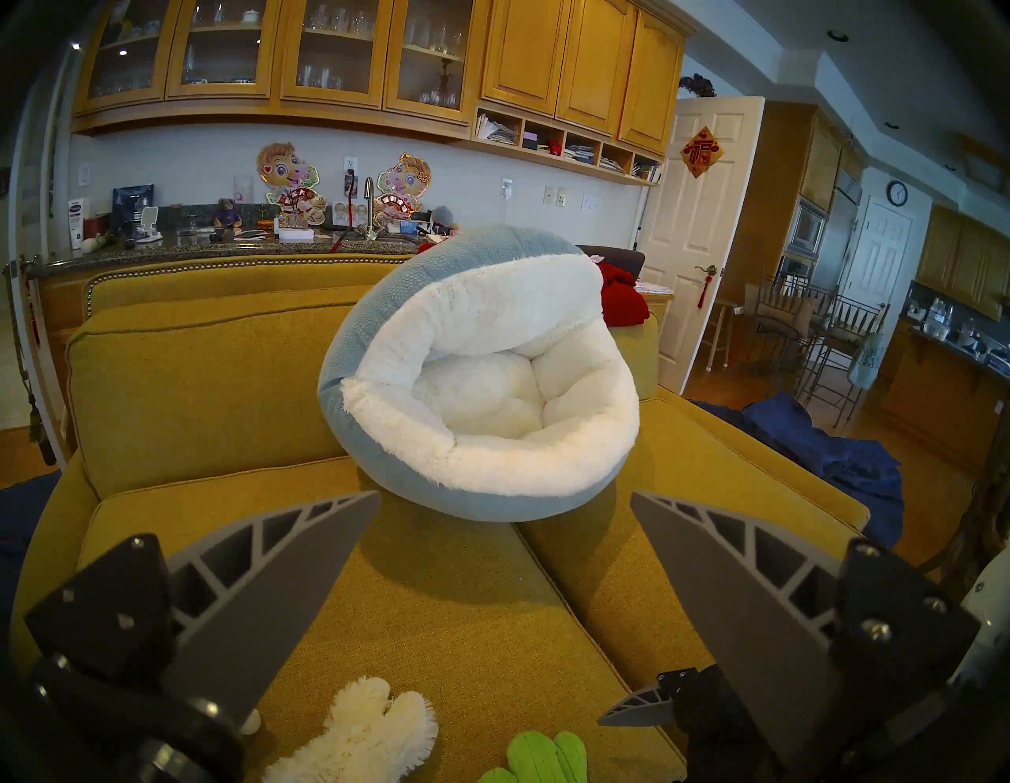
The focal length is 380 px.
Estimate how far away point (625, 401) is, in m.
0.600
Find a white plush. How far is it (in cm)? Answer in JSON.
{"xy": [496, 384], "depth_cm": 63.6}
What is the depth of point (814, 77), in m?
1.984
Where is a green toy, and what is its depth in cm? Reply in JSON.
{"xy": [538, 759], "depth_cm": 25.1}
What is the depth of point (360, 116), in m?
1.442
